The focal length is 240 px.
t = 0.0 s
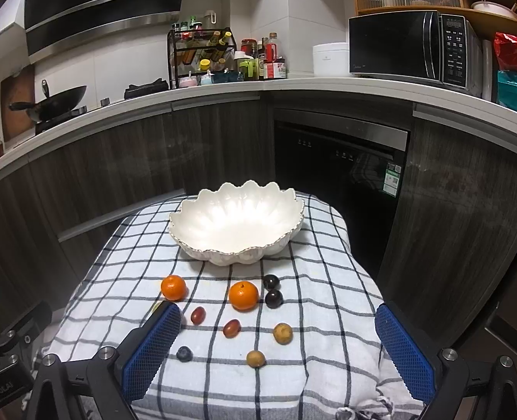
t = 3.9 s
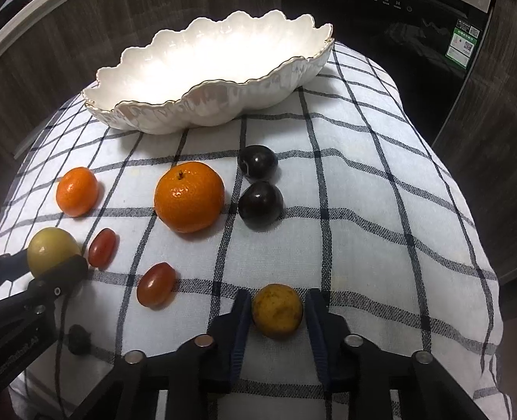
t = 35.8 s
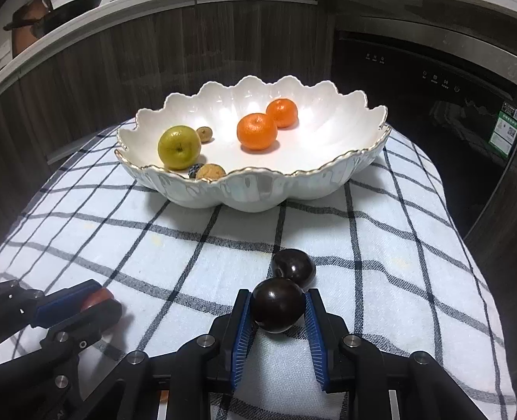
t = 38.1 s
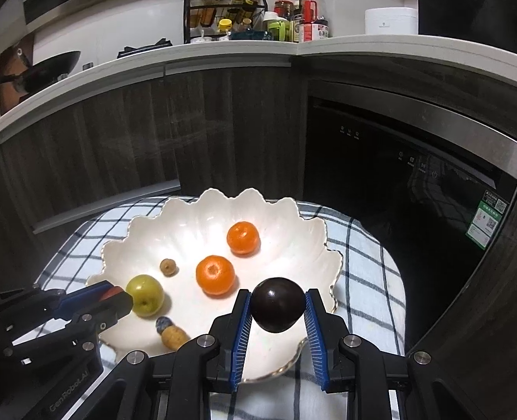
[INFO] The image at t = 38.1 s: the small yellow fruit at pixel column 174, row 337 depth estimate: 19.9cm
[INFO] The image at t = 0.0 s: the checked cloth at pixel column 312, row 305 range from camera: 32.8cm
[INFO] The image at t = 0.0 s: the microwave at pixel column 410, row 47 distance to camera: 45.9cm
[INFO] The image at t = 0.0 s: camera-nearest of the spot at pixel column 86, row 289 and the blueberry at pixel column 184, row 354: the blueberry at pixel column 184, row 354
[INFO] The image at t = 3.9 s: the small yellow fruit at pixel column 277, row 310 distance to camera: 10.1cm
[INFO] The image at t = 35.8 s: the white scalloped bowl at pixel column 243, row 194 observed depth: 14.5cm
